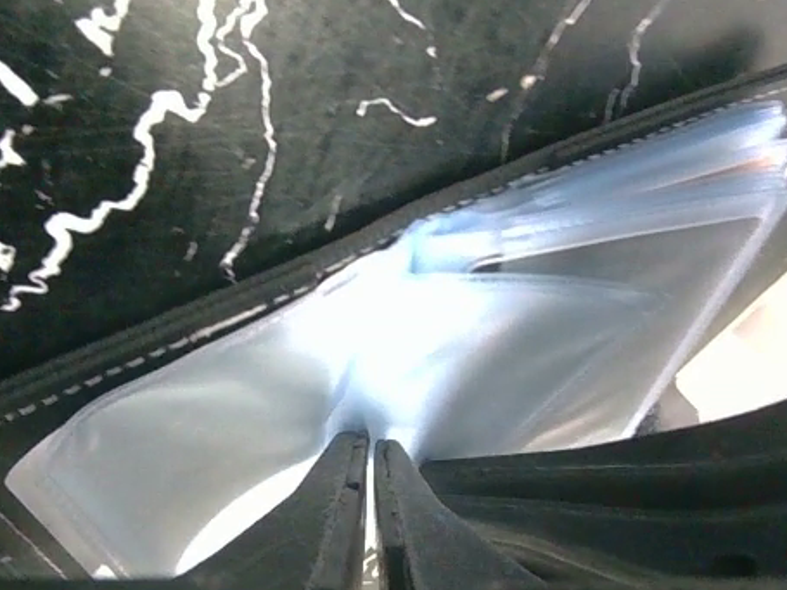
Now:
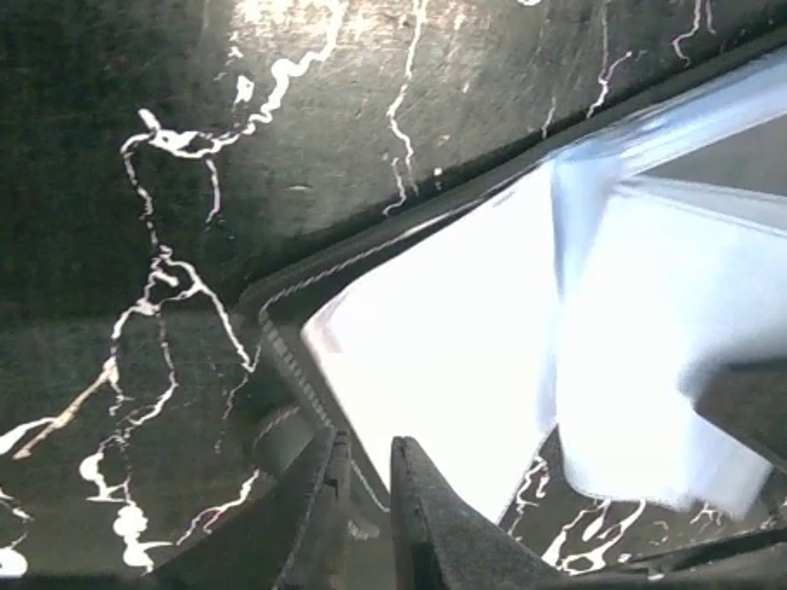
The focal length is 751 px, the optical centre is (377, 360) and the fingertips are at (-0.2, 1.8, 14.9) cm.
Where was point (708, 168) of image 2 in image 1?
[604, 261]
